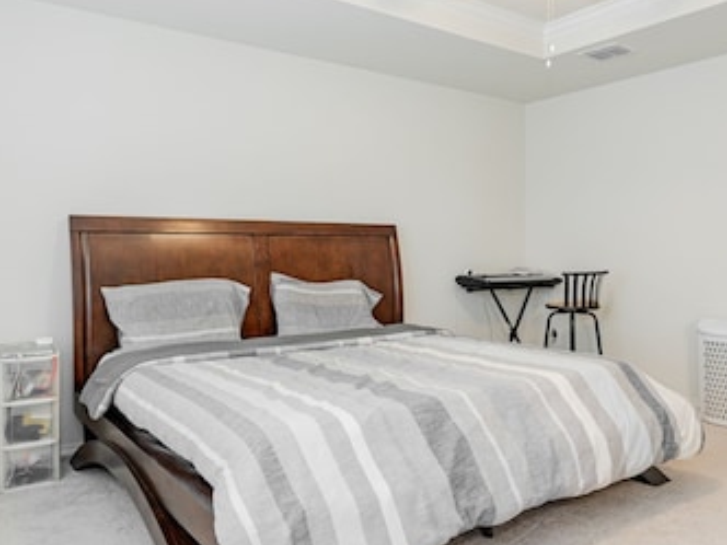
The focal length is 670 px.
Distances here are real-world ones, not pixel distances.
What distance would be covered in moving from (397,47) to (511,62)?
2.68ft

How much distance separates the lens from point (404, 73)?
4682 mm

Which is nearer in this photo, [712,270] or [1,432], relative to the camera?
[1,432]

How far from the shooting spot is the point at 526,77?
15.6 ft

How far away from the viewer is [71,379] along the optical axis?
3.62 m

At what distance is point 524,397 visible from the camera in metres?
2.39

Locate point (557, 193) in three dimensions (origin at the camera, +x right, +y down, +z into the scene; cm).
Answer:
(158, -64, 533)

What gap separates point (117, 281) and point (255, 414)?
178cm

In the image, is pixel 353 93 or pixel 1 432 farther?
pixel 353 93

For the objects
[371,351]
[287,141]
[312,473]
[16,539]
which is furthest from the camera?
[287,141]

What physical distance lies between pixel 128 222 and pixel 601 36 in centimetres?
293

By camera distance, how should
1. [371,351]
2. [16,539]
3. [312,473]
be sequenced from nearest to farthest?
[312,473]
[16,539]
[371,351]

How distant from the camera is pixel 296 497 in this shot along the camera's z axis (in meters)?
1.81

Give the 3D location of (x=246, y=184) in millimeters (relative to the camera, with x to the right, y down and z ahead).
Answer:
(-702, -536, 4124)

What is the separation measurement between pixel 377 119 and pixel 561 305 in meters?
1.89

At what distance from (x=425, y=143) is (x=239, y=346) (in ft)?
7.78

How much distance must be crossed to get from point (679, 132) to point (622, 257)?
3.16 feet

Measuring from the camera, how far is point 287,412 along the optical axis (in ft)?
6.80

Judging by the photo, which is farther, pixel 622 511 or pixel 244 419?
pixel 622 511

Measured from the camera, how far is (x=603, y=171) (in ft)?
16.3

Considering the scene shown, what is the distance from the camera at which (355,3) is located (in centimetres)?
343

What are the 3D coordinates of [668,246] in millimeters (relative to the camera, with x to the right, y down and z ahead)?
(2133, -185, 4548)

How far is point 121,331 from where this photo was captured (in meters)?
3.40
